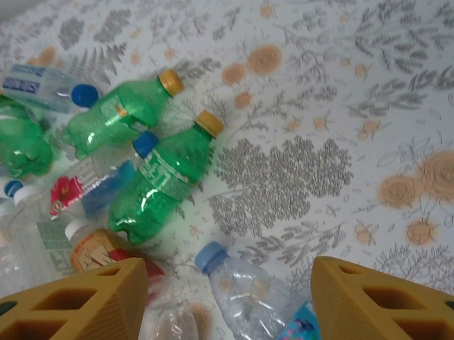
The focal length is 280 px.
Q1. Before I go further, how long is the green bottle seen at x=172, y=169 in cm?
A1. 15.3

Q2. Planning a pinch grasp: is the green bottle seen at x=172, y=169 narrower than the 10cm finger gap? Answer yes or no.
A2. Yes.

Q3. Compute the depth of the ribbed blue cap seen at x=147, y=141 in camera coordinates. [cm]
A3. 31.5

